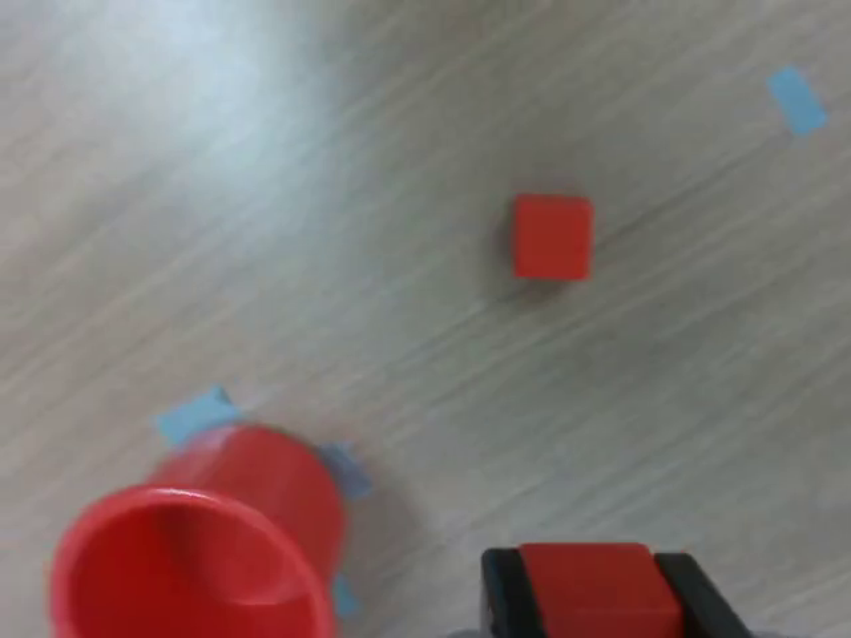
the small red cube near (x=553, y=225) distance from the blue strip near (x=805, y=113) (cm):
9.6
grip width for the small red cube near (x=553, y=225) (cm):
2.6
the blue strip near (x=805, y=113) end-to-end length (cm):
2.3
